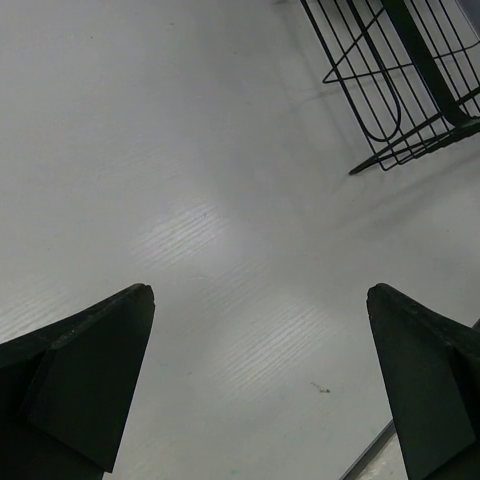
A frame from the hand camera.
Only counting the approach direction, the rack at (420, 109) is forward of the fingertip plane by 14.6 in.
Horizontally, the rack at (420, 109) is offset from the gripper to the right.
